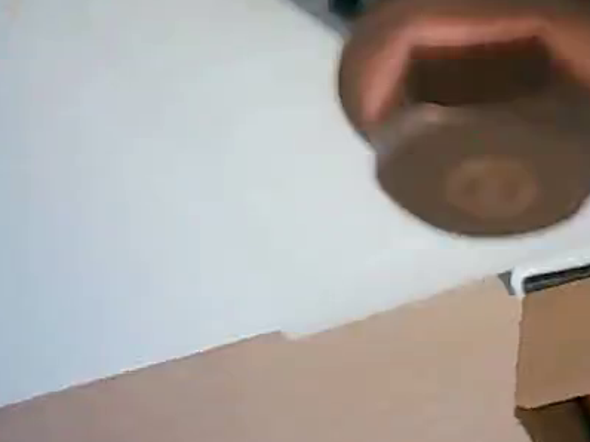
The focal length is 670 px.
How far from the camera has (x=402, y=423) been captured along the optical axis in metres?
0.277

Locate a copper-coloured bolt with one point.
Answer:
(491, 98)

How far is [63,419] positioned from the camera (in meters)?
0.266

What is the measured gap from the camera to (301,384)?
27.3cm

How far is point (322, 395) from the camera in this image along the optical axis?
27.4 centimetres

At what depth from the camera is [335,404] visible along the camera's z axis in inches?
10.80

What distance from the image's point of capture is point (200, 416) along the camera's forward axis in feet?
0.889

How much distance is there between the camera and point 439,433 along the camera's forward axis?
0.917 feet

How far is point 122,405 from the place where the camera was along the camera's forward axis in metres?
0.267

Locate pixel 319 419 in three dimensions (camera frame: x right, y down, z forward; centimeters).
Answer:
(1.0, 7.9, 27.5)

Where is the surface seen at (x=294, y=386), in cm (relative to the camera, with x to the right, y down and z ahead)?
(0.0, 6.6, 27.3)
